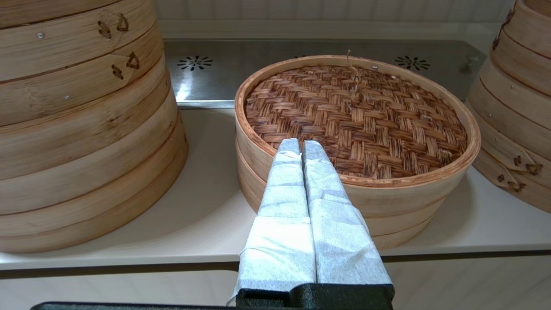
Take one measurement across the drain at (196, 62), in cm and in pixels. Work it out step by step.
Physical size ≈ 7.6 cm
Endpoints: (177, 65), (213, 61)
Size in pixels = √((213 - 177)² + (65 - 61)²) = 36 px
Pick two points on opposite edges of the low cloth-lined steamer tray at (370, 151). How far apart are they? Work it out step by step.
Physical size ≈ 23.5 cm
Endpoints: (236, 109), (458, 180)
Size in pixels = √((458 - 236)² + (180 - 109)²) = 233 px
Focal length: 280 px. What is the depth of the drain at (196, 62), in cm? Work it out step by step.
Depth = focal length · physical size / size in pixels = 280 · 7.6 / 36 = 59.1 cm
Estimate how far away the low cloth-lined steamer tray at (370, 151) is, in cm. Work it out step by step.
Depth = focal length · physical size / size in pixels = 280 · 23.5 / 233 = 28.2 cm
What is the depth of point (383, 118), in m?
0.300
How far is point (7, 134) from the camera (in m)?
0.214
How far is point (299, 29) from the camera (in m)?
0.691
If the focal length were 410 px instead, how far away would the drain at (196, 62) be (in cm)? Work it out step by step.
Depth = focal length · physical size / size in pixels = 410 · 7.6 / 36 = 86.6 cm
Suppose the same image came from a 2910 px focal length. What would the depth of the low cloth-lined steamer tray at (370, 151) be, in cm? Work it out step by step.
Depth = focal length · physical size / size in pixels = 2910 · 23.5 / 233 = 293.5 cm
